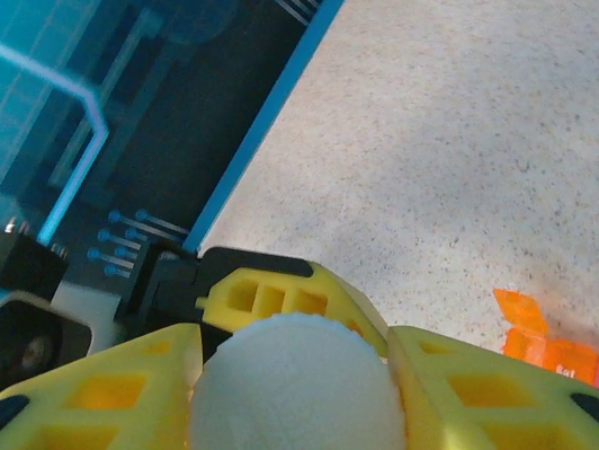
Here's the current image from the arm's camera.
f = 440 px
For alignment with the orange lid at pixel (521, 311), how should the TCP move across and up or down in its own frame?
Move 15.3 cm right and 13.5 cm down.
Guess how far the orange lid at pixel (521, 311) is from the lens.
29.3 cm.
